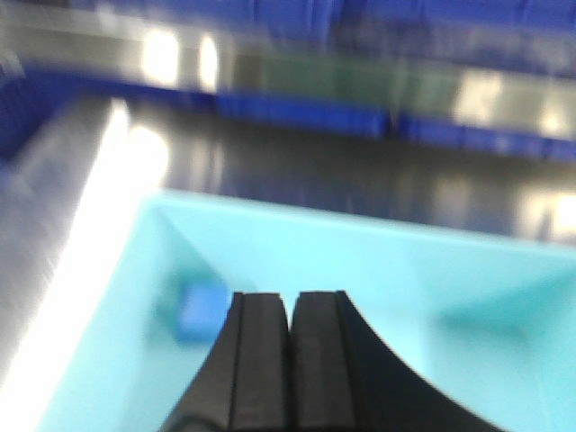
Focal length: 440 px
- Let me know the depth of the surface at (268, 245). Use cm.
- 33.4 centimeters.
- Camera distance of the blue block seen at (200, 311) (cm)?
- 32.2 centimeters.
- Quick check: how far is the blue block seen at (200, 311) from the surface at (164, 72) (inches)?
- 11.9 inches.
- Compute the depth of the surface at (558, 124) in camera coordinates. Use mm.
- 501 millimeters.
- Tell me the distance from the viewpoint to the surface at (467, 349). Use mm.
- 356 millimeters.
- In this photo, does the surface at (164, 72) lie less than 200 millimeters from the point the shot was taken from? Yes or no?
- No.
